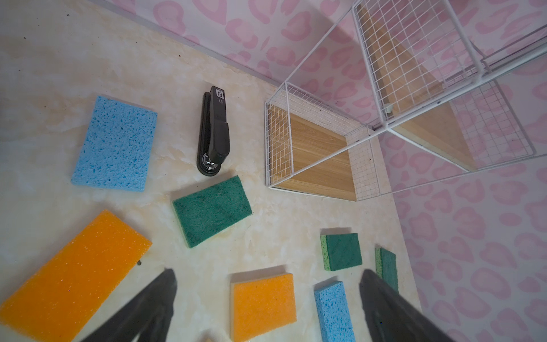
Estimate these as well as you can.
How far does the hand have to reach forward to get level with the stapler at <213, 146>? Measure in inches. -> That'd be 8.5 in.
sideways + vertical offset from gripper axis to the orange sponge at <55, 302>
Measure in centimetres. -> It's 21.0 cm left and 10.9 cm down in the gripper's frame.
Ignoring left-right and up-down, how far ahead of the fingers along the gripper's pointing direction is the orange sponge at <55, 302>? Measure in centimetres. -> Close to 5.8 cm.
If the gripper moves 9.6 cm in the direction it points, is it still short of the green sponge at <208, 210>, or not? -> yes
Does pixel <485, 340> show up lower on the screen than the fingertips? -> Yes.
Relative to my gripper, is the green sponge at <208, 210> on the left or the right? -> Left!
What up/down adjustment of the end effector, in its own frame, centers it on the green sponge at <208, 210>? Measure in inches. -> For the arm to point straight at the green sponge at <208, 210>, its up/down shift in the gripper's frame is 3.9 in down.
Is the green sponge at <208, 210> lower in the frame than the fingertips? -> No.
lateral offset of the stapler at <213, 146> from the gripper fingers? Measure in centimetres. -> Approximately 7.6 cm left.
